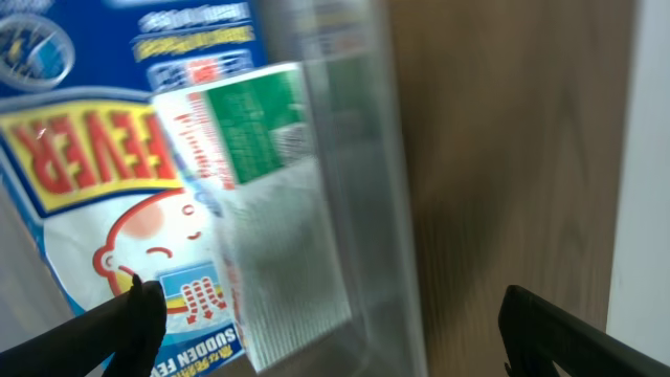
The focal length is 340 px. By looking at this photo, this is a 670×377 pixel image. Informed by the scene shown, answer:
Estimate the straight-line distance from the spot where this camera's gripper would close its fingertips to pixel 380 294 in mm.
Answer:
161

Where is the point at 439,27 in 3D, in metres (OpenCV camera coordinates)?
(0.069, -0.103, 0.217)

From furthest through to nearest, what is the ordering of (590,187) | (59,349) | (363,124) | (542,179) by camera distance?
1. (590,187)
2. (542,179)
3. (363,124)
4. (59,349)

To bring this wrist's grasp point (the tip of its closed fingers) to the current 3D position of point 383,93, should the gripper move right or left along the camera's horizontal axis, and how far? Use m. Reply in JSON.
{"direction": "right", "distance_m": 0.032}

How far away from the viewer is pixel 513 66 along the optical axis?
10.07 inches

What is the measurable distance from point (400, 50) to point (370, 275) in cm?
14.9

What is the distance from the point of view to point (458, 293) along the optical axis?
11.26 inches

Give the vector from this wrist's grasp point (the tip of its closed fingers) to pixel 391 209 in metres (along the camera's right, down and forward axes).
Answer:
(0.041, -0.019, 0.138)

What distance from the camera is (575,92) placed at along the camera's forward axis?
297 mm

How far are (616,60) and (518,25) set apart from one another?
0.144 metres

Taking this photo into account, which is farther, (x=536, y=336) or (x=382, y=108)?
(x=382, y=108)

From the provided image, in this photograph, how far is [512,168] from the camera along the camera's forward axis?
0.923ft

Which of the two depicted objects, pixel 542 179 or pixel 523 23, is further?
pixel 542 179

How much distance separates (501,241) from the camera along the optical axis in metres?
0.297

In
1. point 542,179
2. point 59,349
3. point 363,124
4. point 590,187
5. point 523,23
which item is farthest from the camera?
point 590,187

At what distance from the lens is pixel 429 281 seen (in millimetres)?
266

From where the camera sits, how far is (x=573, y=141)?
312 millimetres

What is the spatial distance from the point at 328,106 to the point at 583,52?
25.0 cm

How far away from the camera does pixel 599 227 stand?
0.371 meters

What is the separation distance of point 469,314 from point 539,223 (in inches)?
4.31

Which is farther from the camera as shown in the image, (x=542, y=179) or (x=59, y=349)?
(x=542, y=179)

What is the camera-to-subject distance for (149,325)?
0.288 feet

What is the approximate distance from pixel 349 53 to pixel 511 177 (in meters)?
0.180

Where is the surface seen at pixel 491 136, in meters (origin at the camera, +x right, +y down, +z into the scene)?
(0.123, -0.039, 0.261)

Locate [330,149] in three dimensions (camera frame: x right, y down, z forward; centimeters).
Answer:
(-0.1, -2.2, 20.1)

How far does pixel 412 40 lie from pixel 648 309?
0.411 m

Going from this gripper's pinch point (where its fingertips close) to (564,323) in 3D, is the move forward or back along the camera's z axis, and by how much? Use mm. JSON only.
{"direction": "back", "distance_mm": 24}
